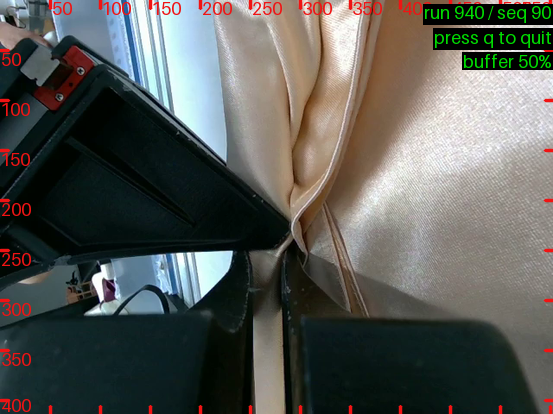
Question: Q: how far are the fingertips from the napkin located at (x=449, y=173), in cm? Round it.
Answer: Approximately 8 cm

